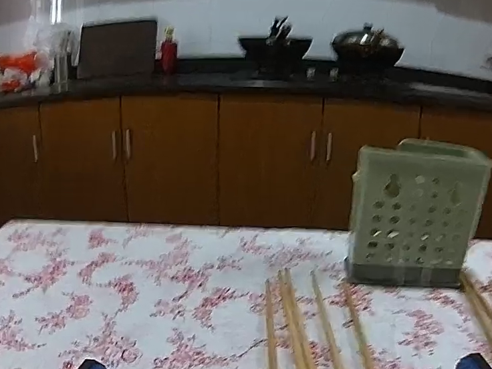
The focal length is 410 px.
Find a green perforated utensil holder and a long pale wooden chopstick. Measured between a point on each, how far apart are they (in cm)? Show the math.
Green perforated utensil holder: pixel (419, 196), depth ~ 37.9 cm
Long pale wooden chopstick: pixel (271, 328), depth ~ 34.6 cm
Offset in the image plane ~ 18.3 cm
Depth offset = 37.9 - 34.6 = 3.3 cm
Straight-line distance = sqrt(offset in the image plane**2 + depth offset**2) = sqrt(18.3**2 + 3.3**2) = 18.6 cm
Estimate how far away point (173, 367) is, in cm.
29.6
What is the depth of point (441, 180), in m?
0.371
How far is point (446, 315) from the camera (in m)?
0.374
